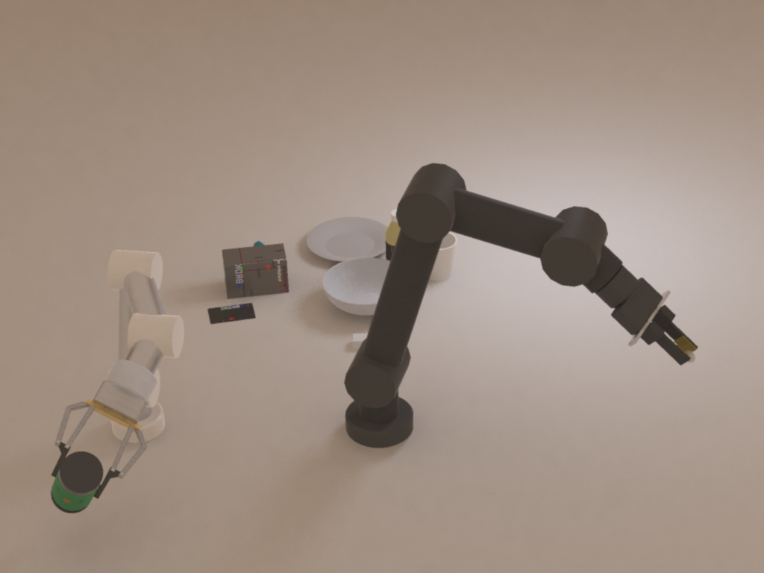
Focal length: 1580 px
**Question:** The bowl at (356, 284) from the box at (255, 271), distance, in metres?
**Answer:** 0.20 metres

**Question:** So how far away from us is the surface at (390, 446) in this picture, in metres?
**Answer:** 2.63 metres

**Question:** From the camera, how far is the box at (255, 271), in metres?
**Answer:** 3.00 metres

**Question:** Camera distance of the plate at (348, 239), in metres?
**Answer:** 3.20 metres

**Question:** how far away is the bowl at (356, 284) from the camera in this shot
[metres]
**Answer:** 3.04 metres

**Question:** Using depth, how far is the surface at (6, 160) from the plate at (348, 239), in metres?
**Answer:** 0.86 metres

